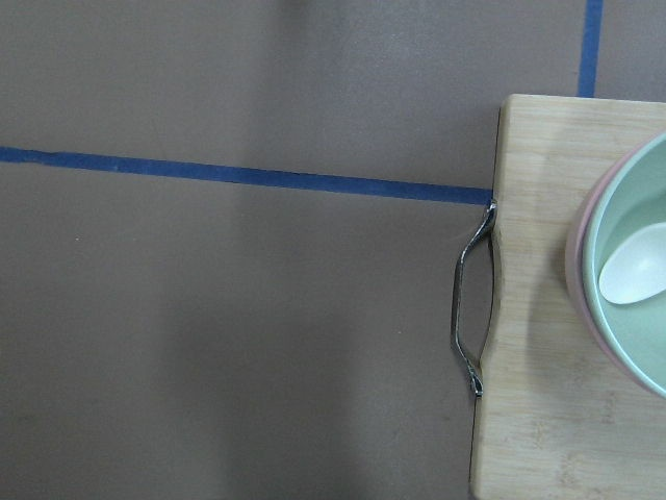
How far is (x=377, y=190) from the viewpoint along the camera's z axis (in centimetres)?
30.1

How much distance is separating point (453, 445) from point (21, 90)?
35.9 cm

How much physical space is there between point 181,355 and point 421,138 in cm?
20.5

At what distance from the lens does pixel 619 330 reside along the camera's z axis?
0.795 feet

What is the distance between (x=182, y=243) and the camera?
308 mm

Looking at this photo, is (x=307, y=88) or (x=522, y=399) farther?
(x=307, y=88)

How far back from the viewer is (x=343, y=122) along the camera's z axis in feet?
0.990

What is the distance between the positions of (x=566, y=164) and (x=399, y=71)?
0.114m

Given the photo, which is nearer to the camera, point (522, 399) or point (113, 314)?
point (522, 399)

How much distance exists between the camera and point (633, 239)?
244 millimetres

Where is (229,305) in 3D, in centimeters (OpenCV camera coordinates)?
(-6.7, 3.6, 30.7)

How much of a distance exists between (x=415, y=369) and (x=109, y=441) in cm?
20.3

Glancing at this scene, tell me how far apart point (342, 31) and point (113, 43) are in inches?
5.82

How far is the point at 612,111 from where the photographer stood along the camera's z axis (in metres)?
0.277

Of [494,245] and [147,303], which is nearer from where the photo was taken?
[494,245]

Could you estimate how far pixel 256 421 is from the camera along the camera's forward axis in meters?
0.306

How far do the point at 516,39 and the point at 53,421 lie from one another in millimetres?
382

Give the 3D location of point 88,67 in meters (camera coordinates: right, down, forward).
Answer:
(-0.159, -0.117, 0.311)

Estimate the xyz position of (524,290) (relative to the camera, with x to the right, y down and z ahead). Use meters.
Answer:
(0.111, 0.024, 0.281)

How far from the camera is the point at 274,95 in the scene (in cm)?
30.4

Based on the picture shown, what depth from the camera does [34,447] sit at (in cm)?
31.5
